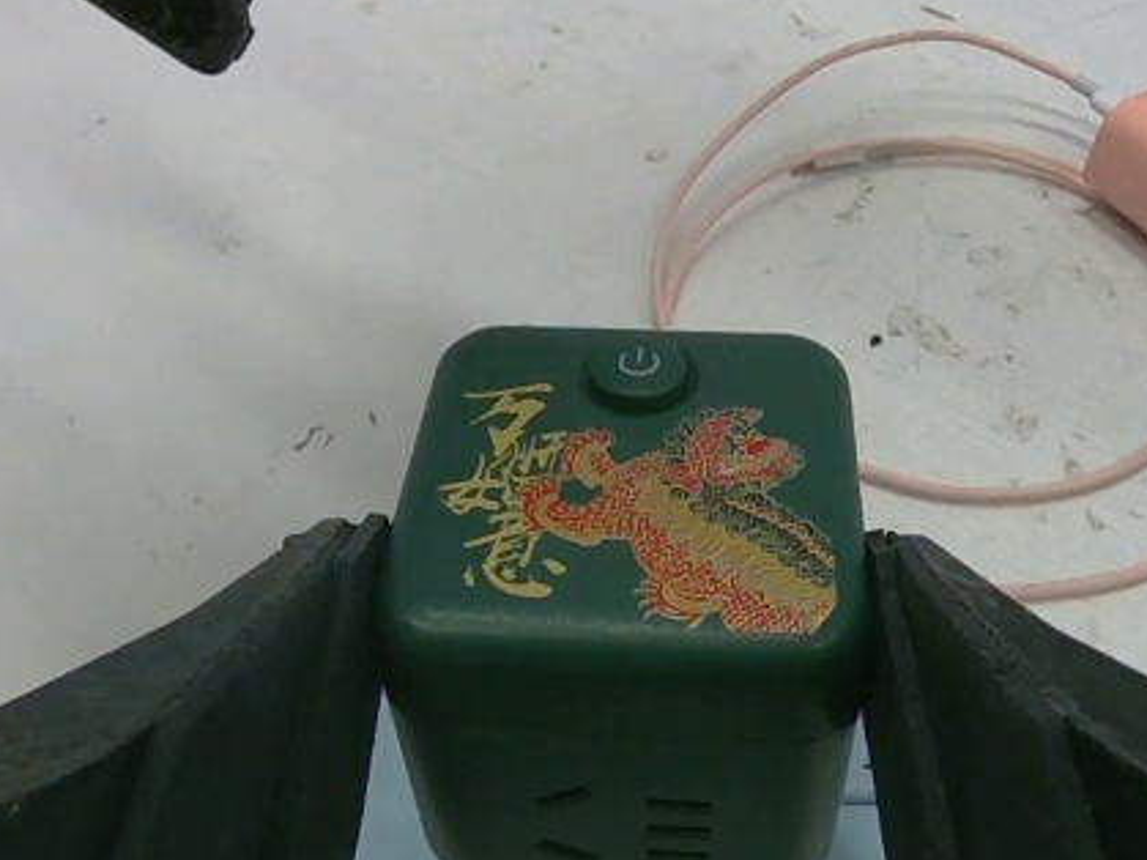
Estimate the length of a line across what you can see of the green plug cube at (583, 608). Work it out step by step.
Actual size ≈ 5.2 cm
Edges: (381, 603), (866, 617)
Size in the image = √((866 − 381)² + (617 − 603)²) = 485 px
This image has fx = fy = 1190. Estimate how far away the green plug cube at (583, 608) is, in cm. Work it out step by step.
Distance = focal length × actual size / size in the image = 1190 × 5.2 / 485 = 12.8 cm
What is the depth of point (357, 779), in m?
0.130
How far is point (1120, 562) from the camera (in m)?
0.249
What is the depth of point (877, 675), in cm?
13.1
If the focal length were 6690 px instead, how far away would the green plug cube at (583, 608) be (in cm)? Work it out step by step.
Distance = focal length × actual size / size in the image = 6690 × 5.2 / 485 = 71.7 cm
